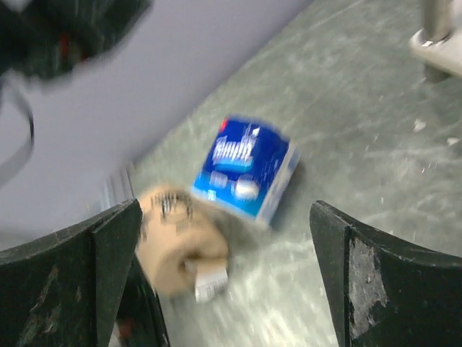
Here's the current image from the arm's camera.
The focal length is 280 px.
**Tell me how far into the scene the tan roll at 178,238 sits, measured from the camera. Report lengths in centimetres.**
33.8 cm

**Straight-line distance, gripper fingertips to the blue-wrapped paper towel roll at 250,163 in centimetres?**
17.6 cm

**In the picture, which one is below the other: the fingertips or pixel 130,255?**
pixel 130,255

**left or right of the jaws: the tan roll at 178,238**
left

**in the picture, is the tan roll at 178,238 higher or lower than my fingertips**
lower

